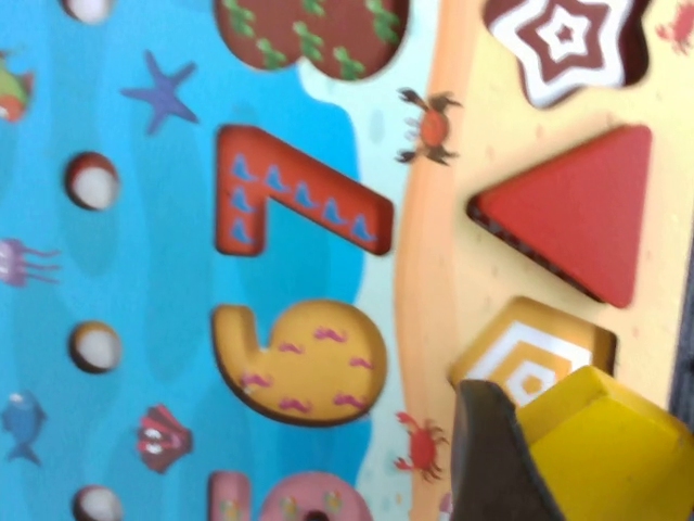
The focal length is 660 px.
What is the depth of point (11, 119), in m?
0.144
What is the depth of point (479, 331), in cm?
14.5
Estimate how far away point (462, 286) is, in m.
0.143
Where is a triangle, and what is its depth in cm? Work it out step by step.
Location: (572, 208)
Edges: (474, 198), (642, 218)
Span in pixels = √((642 − 474)² + (218 − 198)²) = 169 px
True span ≈ 3.3 cm
Depth = focal length × true span ÷ span in pixels = 660 × 3.3 ÷ 169 = 12.9 cm
